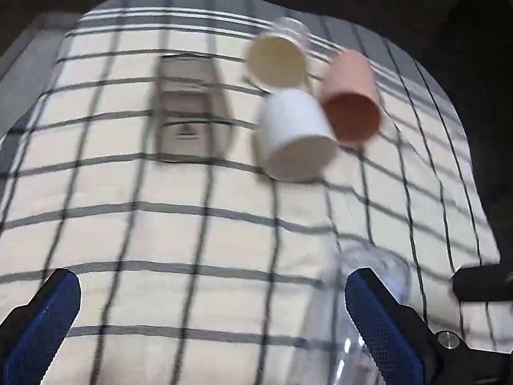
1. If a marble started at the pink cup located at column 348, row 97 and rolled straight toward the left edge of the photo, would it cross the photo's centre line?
Yes.
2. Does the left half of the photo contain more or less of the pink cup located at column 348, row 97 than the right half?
Less.
